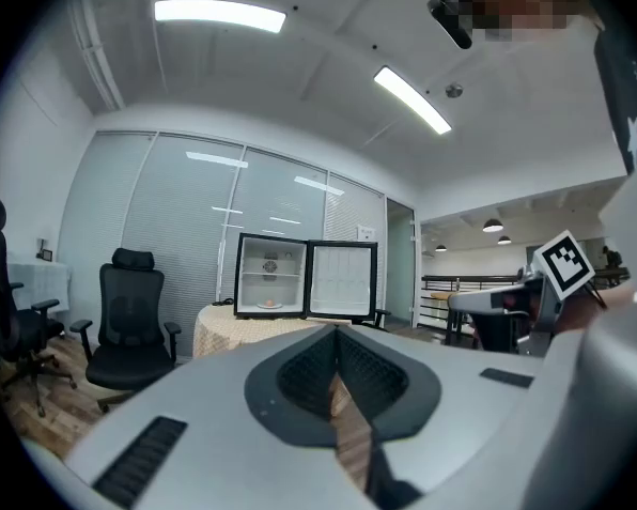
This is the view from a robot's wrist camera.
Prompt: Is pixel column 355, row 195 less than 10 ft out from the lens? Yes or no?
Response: Yes.

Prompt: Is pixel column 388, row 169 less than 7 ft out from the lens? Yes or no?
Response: No.

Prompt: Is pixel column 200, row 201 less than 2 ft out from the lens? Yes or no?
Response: No.

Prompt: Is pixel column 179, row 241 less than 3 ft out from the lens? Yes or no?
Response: No.

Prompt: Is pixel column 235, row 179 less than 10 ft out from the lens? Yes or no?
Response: Yes.

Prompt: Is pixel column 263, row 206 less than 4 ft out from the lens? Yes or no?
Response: No.

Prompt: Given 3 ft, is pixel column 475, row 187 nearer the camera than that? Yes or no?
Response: No.

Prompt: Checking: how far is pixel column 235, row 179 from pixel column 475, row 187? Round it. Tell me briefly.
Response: Just about 12 ft.

